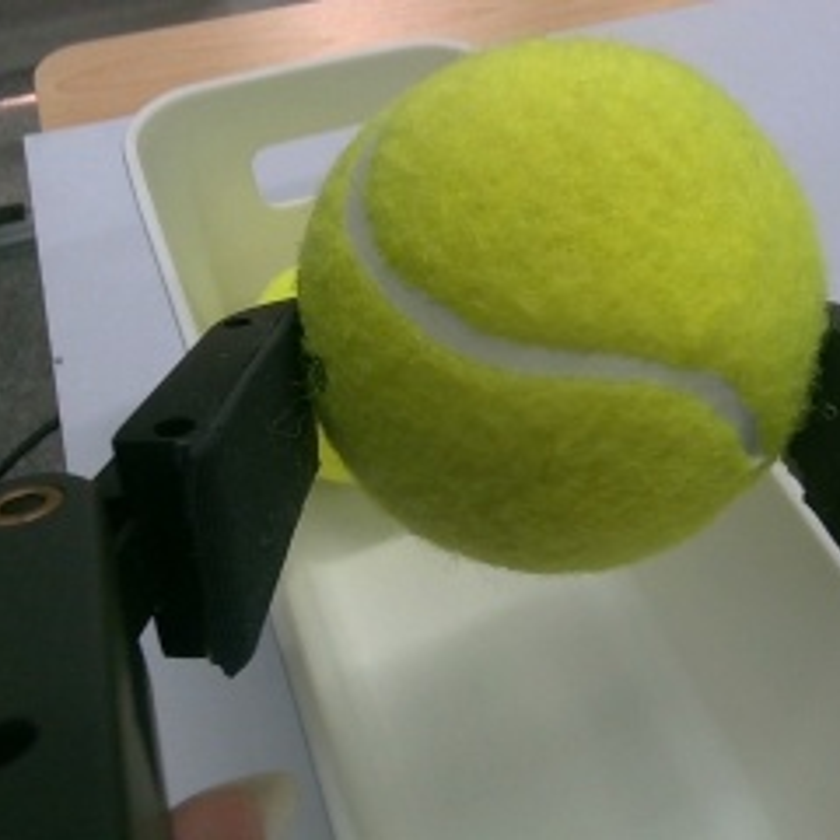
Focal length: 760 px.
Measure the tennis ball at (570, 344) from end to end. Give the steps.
True size: about 5.3 cm
Endpoints: (515, 48), (612, 564)
Apparent size = sqrt((612 - 515)^2 + (564 - 48)^2) = 525 px
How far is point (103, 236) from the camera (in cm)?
29.7
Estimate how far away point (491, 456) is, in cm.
7.1
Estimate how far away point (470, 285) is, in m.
0.067
